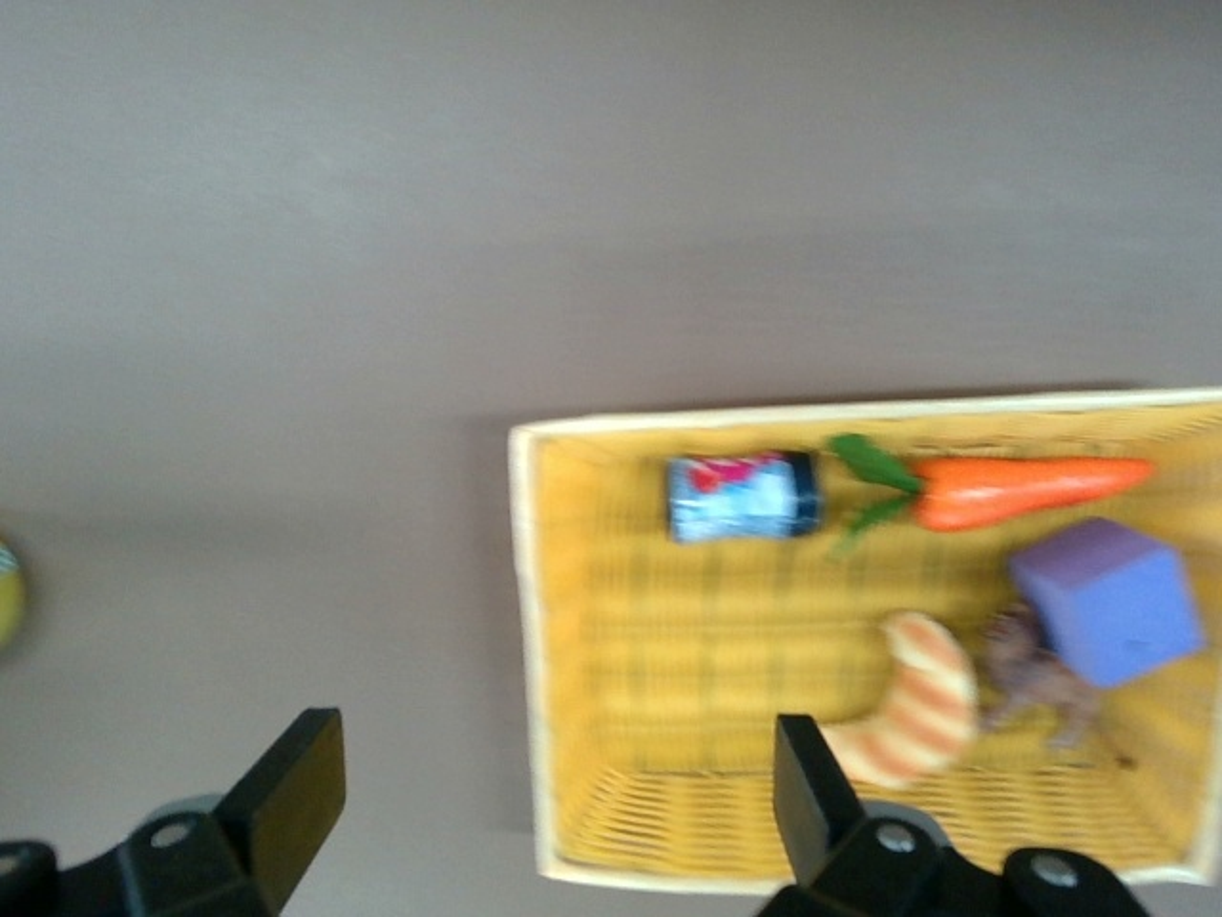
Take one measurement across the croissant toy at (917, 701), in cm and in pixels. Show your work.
Physical size: about 10.1 cm
Edges: (872, 781), (953, 639)
Size in pixels = sqrt((953 - 872)^2 + (781 - 639)^2) = 163 px
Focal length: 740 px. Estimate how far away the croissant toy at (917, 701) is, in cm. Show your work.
Distance from the camera = focal length * physical size / size in pixels = 740 * 10.1 / 163 = 45.9 cm
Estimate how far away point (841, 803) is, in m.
0.115
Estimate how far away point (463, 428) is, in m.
0.428
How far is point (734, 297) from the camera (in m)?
0.409
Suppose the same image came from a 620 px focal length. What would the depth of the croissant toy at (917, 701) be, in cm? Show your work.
Distance from the camera = focal length * physical size / size in pixels = 620 * 10.1 / 163 = 38.4 cm
